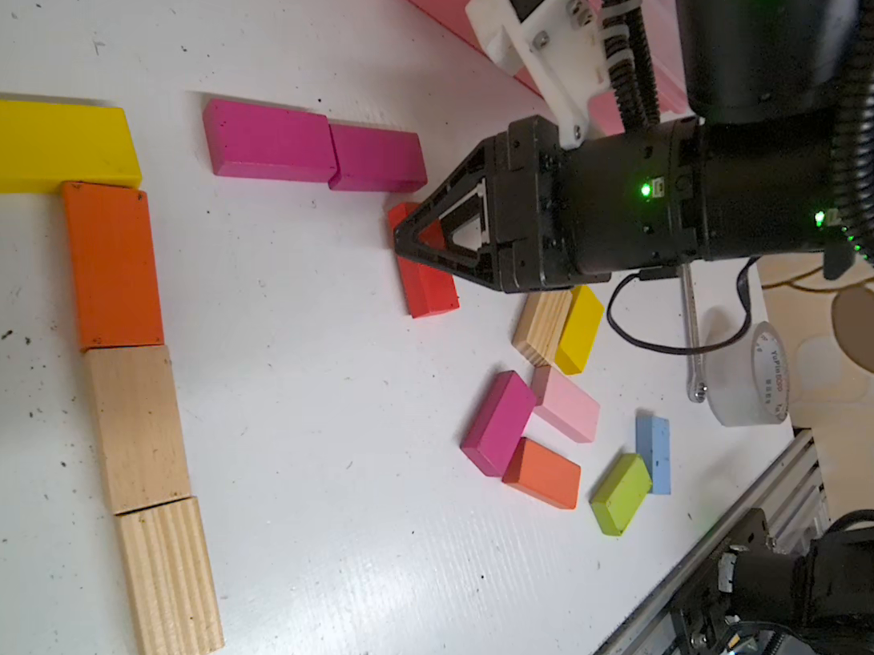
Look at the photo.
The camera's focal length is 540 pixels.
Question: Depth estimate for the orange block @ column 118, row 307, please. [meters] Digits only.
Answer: 0.209

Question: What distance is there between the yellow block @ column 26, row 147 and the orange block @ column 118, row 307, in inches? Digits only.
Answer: 2.4

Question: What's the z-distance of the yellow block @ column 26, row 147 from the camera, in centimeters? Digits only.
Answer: 19.7

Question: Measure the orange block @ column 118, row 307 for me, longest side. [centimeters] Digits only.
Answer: 6.0

